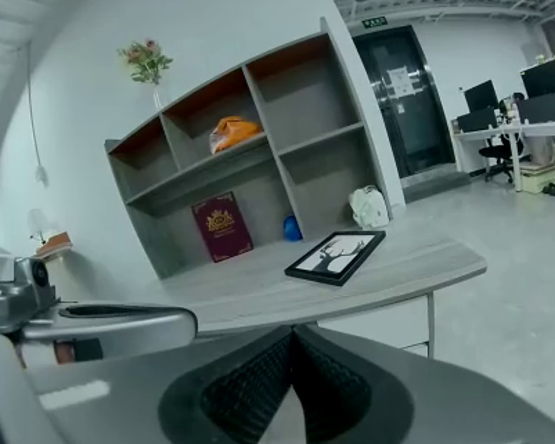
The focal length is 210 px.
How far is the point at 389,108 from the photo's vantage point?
9.164ft

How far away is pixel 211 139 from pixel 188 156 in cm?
13.3

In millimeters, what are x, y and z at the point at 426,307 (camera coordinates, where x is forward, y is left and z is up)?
(293, -256, -149)

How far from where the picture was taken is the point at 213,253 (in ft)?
2.451

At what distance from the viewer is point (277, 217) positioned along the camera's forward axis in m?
0.746

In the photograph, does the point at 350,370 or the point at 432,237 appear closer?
the point at 350,370

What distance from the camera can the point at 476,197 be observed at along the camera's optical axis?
1.929 m

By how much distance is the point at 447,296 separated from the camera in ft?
3.055

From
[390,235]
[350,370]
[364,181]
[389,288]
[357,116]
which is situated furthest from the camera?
[364,181]

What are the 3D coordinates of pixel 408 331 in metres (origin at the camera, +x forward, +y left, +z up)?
(0.315, -0.240, -0.203)

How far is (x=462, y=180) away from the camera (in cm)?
246.8

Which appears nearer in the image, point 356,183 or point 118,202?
point 356,183

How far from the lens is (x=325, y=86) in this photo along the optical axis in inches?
23.14

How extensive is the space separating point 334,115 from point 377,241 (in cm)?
42.7

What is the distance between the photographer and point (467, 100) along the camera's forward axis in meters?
2.026

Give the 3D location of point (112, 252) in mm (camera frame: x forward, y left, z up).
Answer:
(954, 872, -157)

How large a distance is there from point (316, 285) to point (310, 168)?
1.385 feet

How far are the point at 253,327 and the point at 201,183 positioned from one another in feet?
1.930

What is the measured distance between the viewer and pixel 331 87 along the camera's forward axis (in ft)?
1.921

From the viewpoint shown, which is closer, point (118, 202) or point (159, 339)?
point (159, 339)

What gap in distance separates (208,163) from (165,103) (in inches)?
11.97

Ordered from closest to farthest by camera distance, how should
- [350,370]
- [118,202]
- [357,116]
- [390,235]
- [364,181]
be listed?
[350,370]
[390,235]
[357,116]
[364,181]
[118,202]

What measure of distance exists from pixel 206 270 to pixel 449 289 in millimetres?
1302
